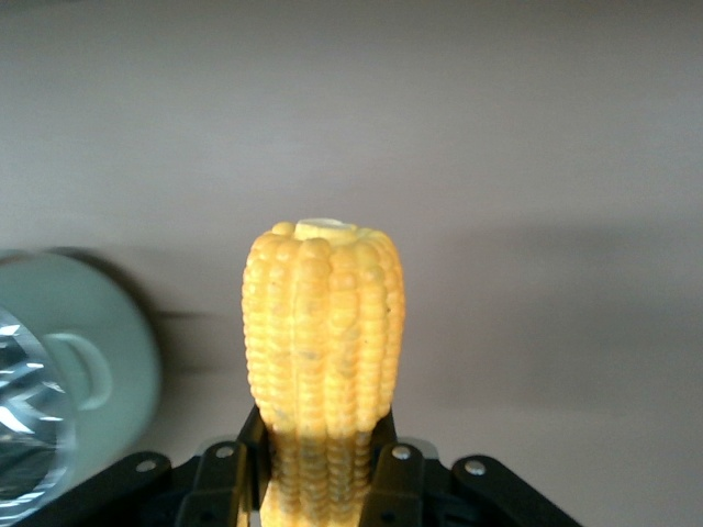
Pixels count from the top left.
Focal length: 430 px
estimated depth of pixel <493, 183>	38.1 centimetres
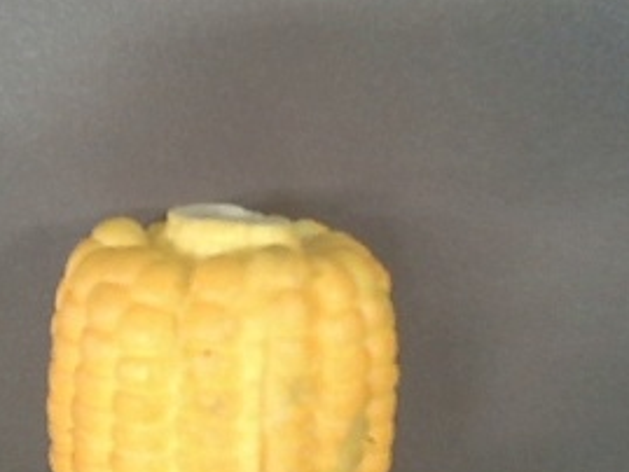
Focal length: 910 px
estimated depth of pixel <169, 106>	15.0 centimetres
